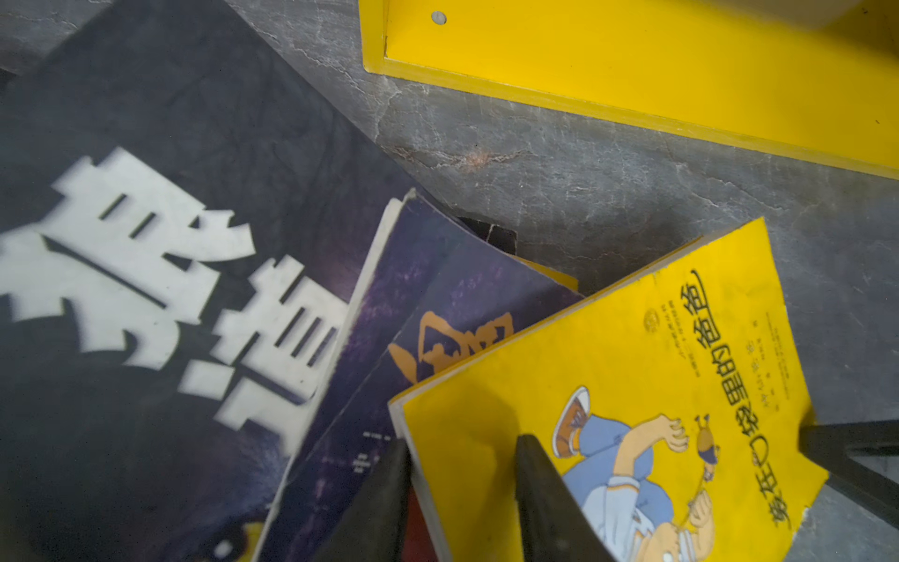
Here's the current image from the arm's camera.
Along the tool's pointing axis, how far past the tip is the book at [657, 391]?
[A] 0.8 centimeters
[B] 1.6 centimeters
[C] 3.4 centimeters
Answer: [C] 3.4 centimeters
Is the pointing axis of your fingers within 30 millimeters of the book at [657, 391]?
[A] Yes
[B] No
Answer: [B] No
